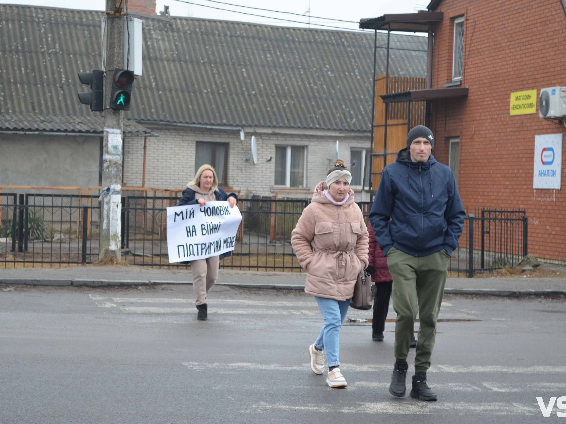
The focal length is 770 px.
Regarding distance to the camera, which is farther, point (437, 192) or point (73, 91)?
point (73, 91)

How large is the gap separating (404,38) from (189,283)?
23.0 meters

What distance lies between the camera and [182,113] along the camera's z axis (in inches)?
961

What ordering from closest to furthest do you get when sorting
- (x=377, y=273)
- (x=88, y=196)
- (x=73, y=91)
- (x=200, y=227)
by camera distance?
(x=377, y=273) < (x=200, y=227) < (x=88, y=196) < (x=73, y=91)

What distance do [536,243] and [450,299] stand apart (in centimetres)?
515

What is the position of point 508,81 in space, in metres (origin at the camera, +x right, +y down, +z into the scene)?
(4.93, -2.86, 16.91)

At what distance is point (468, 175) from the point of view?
720 inches

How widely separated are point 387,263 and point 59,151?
17726 millimetres

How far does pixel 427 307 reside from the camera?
568 centimetres

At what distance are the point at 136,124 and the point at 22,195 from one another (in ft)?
29.1

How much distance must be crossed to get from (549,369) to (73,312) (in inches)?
210

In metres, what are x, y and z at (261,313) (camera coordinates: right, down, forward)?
(-0.26, 1.27, 9.65)

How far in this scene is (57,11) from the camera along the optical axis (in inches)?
1069

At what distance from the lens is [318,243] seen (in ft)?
20.1

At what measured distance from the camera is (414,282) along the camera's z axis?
562 cm

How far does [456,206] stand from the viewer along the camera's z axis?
5.72 metres

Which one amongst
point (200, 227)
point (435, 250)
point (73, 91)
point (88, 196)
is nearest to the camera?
point (435, 250)

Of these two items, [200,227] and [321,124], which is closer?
[200,227]

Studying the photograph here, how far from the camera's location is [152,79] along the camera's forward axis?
2544 centimetres

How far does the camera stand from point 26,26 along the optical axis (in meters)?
25.7

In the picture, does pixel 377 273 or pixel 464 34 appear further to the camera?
pixel 464 34

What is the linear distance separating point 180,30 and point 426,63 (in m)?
9.52

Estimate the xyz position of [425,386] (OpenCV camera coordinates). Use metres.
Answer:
(1.05, 1.29, 5.68)
